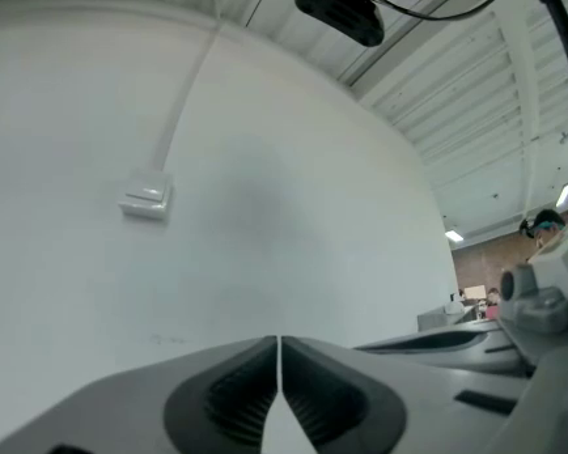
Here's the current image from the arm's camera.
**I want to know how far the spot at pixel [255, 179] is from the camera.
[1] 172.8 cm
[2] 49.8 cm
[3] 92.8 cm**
[2] 49.8 cm

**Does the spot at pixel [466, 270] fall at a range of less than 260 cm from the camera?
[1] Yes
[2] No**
[2] No

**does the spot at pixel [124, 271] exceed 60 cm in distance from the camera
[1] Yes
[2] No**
[2] No

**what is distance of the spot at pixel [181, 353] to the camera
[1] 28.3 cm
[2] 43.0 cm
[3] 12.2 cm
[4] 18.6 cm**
[1] 28.3 cm

